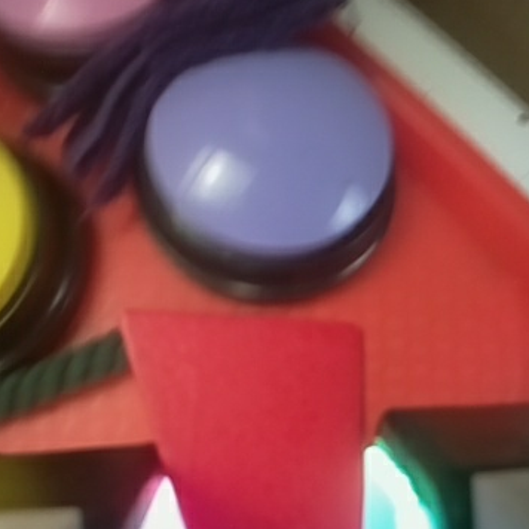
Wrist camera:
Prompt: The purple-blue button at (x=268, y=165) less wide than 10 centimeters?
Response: yes

